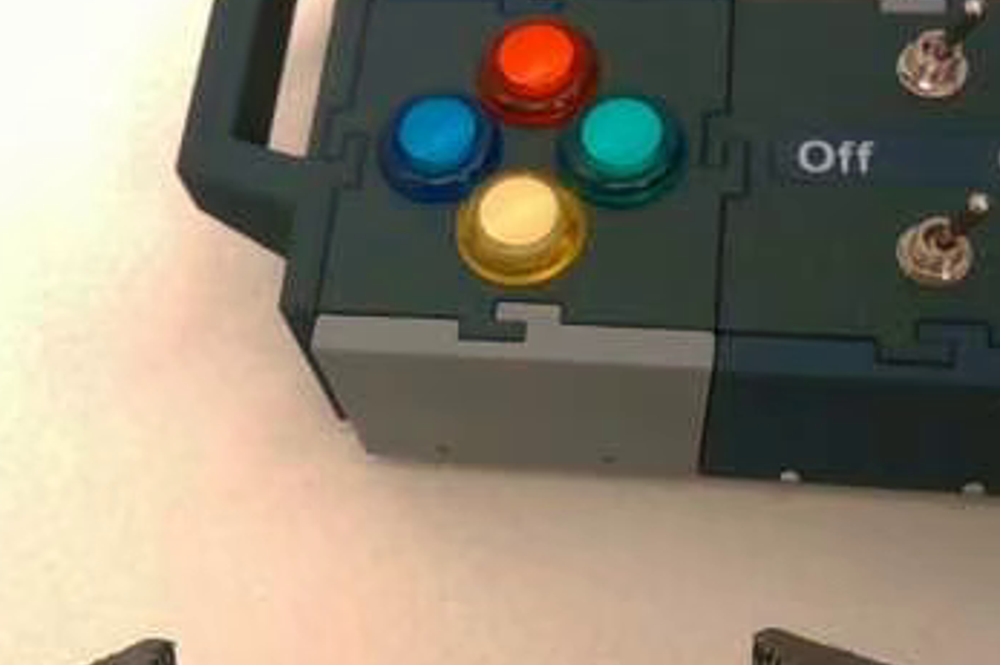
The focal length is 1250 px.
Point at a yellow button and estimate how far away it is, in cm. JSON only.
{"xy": [520, 220], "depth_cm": 31.1}
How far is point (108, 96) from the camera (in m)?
0.470
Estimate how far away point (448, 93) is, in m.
0.336
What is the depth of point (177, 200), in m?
0.448
